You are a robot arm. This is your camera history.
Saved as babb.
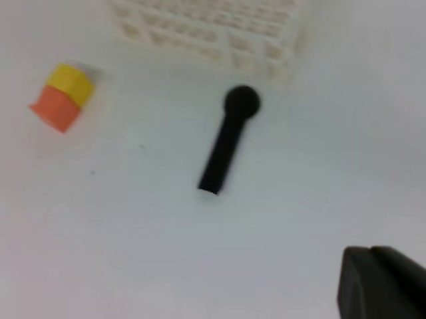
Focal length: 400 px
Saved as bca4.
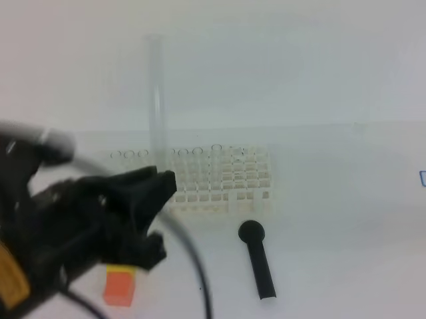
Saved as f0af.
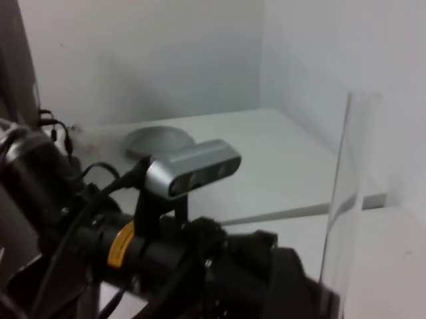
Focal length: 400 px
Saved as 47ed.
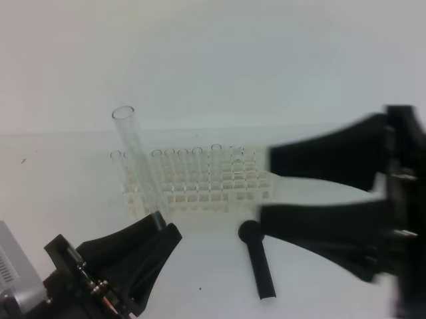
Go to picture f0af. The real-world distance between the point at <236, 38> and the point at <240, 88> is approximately 17.8 centimeters.
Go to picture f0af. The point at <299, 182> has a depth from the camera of 87.7 centimeters.
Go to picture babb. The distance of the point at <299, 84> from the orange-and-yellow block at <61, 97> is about 25.5 centimeters.
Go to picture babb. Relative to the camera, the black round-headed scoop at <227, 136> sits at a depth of 42.2 centimeters.
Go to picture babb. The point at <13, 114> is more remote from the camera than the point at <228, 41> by 6.3 centimeters.
